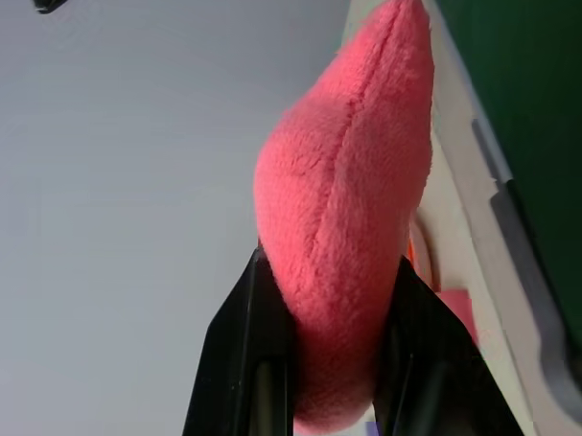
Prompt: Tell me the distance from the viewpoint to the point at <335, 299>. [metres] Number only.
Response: 0.060

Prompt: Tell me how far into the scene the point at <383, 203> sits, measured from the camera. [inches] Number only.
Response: 2.6

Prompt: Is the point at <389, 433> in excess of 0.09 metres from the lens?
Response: No.

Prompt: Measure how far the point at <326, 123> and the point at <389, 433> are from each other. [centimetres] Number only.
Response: 5.7

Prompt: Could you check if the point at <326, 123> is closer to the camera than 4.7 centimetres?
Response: No.

